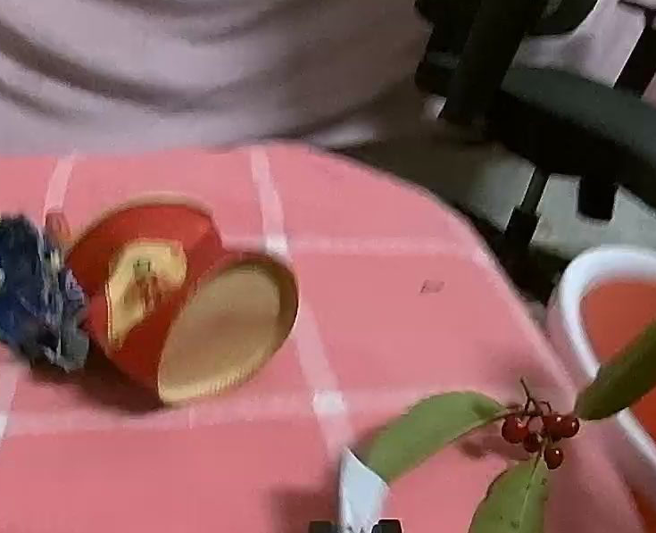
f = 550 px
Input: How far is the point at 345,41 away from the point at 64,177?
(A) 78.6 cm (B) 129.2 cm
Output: A
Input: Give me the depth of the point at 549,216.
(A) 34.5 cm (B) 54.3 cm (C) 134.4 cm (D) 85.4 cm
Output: C
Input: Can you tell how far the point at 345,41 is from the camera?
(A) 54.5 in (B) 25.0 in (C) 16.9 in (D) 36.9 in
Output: D
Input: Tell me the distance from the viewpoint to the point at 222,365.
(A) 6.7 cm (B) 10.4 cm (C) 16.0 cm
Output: C
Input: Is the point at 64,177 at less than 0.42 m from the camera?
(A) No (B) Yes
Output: B
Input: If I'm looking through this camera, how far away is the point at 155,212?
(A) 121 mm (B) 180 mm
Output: B
